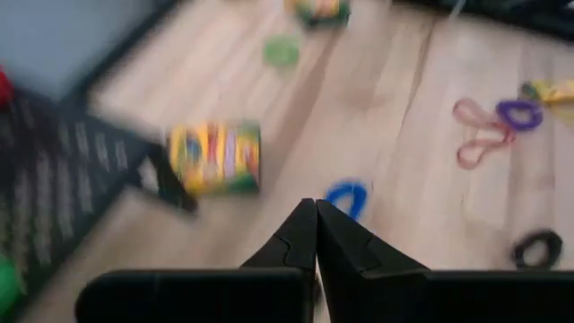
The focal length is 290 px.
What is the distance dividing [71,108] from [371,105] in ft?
1.037

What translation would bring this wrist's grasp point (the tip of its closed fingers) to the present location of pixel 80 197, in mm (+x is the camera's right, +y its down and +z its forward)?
(-131, 0, 56)

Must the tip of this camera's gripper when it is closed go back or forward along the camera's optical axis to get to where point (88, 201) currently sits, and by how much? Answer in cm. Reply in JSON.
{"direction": "forward", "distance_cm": 5.5}

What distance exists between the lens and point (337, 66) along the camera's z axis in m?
0.408

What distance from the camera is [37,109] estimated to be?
195mm

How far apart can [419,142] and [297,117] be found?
15.2cm

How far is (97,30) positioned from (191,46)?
0.145 metres

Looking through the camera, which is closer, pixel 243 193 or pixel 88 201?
pixel 88 201

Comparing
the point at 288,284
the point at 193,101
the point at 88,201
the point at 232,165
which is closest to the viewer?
the point at 288,284

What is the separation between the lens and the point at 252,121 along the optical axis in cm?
36.1

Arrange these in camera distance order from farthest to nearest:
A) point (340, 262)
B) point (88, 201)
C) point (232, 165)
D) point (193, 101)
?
point (193, 101) → point (232, 165) → point (88, 201) → point (340, 262)

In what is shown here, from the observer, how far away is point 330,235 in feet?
0.254

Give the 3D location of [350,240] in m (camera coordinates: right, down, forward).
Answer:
(0.015, 0.019, 0.072)

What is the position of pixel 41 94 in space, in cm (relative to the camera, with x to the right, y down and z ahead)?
(-17.3, -4.9, 20.1)

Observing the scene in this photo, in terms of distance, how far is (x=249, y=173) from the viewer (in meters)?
0.297

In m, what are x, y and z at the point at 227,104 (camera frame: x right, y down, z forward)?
(-0.080, -0.076, 0.373)

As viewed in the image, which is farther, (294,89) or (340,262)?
(294,89)

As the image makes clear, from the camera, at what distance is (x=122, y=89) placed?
0.381m

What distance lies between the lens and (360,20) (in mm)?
456

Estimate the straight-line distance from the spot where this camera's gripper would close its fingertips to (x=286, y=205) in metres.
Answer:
0.203

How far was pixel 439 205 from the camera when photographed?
0.315m

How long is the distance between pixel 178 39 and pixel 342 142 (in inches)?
11.31

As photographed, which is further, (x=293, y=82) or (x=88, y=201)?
(x=293, y=82)

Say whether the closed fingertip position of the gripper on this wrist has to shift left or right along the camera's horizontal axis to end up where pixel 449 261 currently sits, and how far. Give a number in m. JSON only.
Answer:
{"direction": "right", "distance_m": 0.150}

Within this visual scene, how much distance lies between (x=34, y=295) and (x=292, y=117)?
286mm

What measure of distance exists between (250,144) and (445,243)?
22.7cm

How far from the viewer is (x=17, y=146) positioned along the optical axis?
0.592 feet
